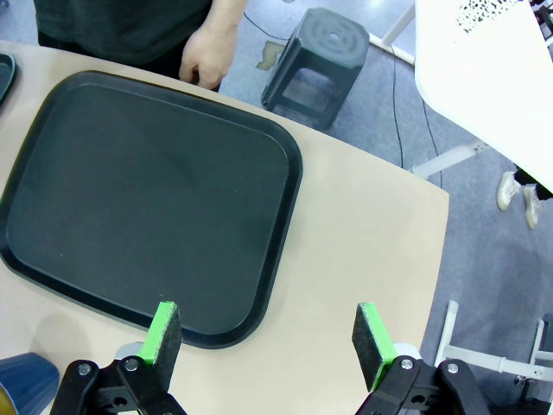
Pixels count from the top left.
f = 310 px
- Which is farther out, the grey stool near 321,51 or the surface at 71,272?
= grey stool near 321,51
- is the surface at 99,375 closer than 3.6 cm to the camera
Answer yes or no.
= no
- Which of the surface at 452,367 and the surface at 22,125 is at the greater distance from the camera?
= surface at 22,125
- If you stretched a string from the grey stool near 321,51 straight to the surface at 245,395, how long would it be (centimetres)?
= 102.2
